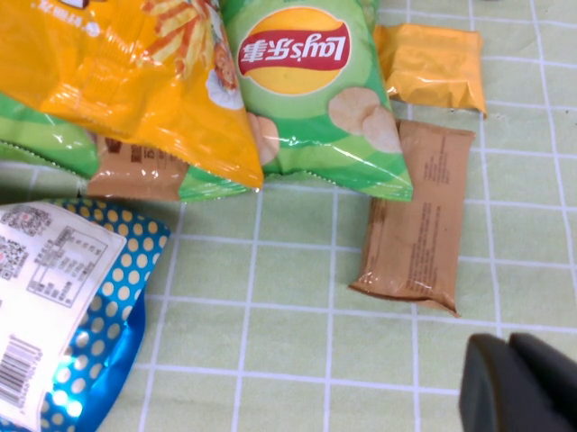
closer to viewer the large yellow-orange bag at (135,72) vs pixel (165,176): the large yellow-orange bag at (135,72)
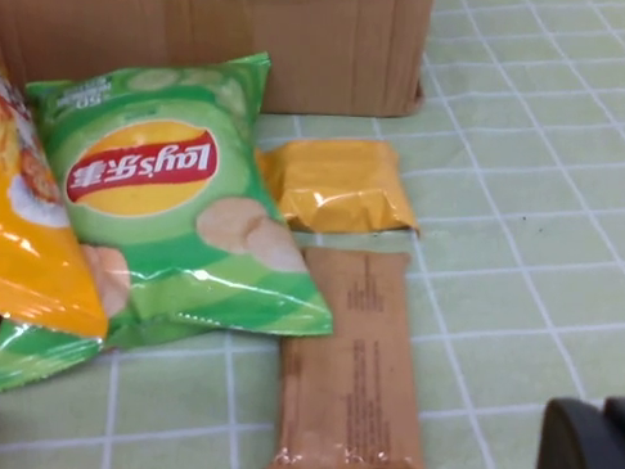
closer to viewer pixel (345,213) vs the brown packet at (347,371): the brown packet at (347,371)
